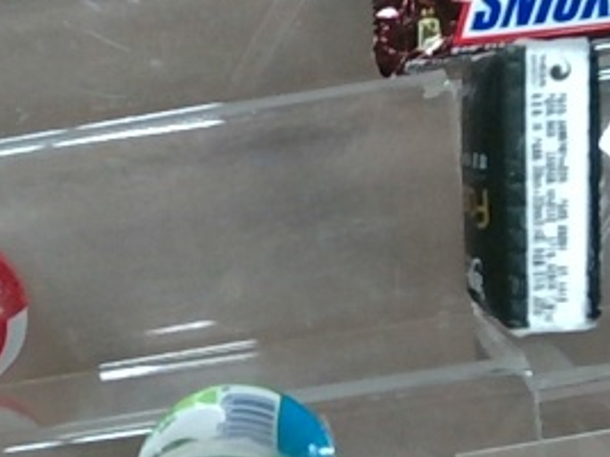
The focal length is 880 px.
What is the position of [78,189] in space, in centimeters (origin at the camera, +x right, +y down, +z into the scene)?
(-9.3, -1.6, 36.0)

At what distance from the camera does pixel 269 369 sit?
1.161 feet

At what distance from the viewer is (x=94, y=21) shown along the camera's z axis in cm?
35.9

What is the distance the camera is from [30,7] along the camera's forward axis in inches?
14.10

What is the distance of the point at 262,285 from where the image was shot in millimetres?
363

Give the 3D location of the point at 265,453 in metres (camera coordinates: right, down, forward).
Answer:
(-0.008, 0.045, 0.171)

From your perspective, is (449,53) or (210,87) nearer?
(449,53)

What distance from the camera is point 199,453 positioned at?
164 mm

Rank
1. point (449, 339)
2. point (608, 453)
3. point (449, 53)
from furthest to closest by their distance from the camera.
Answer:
point (449, 339) → point (449, 53) → point (608, 453)

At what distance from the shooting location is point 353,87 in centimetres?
35.4

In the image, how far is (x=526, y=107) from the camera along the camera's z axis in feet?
0.73

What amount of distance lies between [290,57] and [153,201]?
0.08 m

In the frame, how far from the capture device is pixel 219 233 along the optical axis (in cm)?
36.1

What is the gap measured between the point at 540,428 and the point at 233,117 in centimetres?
18.9

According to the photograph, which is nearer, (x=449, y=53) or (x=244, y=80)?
(x=449, y=53)

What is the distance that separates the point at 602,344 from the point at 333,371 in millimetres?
119

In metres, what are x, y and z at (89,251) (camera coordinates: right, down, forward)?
(-0.089, 0.010, 0.360)

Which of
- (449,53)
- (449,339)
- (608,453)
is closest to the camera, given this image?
(608,453)

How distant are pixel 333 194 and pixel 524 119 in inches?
5.70

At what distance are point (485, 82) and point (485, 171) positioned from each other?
2.4cm

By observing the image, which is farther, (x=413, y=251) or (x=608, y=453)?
(x=413, y=251)

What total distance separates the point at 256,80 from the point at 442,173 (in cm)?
8.5

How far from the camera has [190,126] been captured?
36.1 centimetres
